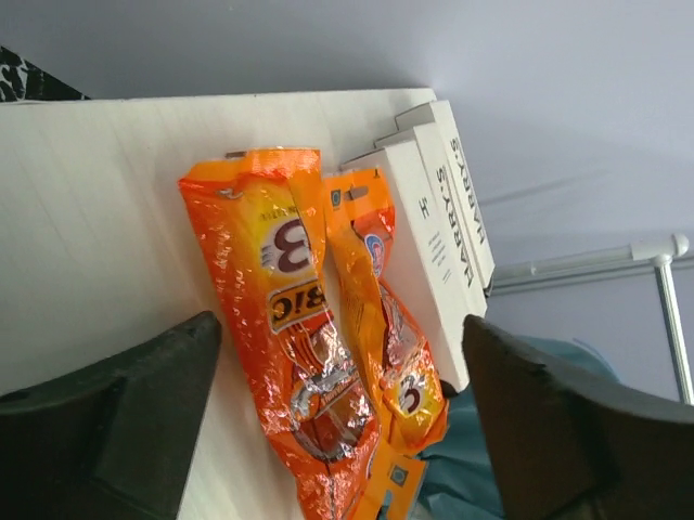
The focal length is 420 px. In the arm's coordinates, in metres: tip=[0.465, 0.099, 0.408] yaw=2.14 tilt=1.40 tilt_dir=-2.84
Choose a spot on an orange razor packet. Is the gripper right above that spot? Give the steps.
Orange razor packet: at (384, 335)
Going straight down, the gripper lands at: (312, 323)
Error right in the image ≈ 0.069 m
Error up in the image ≈ 0.010 m (measured in the arm's xy plane; from this camera angle, the point appears below the landing spot)
Image right, in the arm's axes = (cos(yaw), sin(yaw)) = (cos(2.14), sin(2.14)) = (-0.539, 0.842)
Image up, in the arm's axes = (-sin(yaw), cos(yaw)) = (-0.842, -0.539)
Move = error right × image right + error up × image up = 0.069 × (-0.539, 0.842) + 0.010 × (-0.842, -0.539) = (-0.046, 0.053) m
Goal = tip + move = (0.465, 0.099) + (-0.046, 0.053) = (0.419, 0.152) m
Distance to move = √((-0.046)² + 0.053²) = 0.070 m
Lined up (within 0.02 m)? 0.070 ≥ 0.02, so no
